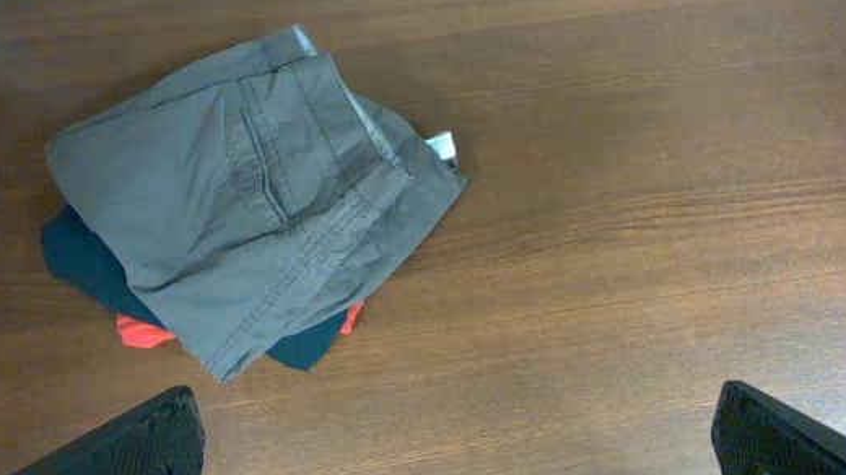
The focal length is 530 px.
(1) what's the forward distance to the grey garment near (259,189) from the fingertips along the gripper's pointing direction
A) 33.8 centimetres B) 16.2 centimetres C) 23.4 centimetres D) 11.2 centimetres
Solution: A
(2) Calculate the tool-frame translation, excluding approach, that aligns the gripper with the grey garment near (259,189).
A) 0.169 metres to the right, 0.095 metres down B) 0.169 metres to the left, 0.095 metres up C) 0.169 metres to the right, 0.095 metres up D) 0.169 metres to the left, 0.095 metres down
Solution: D
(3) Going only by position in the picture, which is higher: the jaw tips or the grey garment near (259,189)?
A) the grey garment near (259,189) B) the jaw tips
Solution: A
